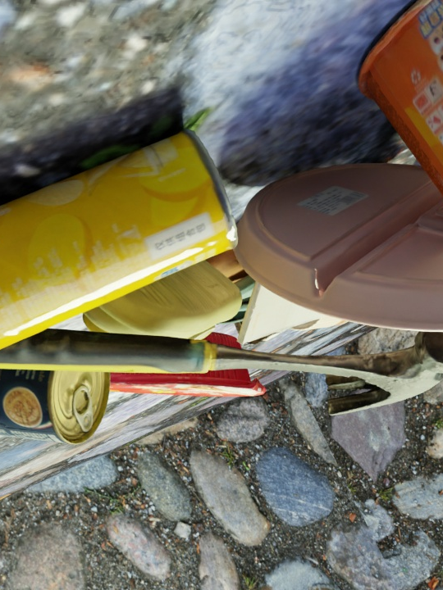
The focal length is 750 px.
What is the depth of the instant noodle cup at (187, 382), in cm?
83.8
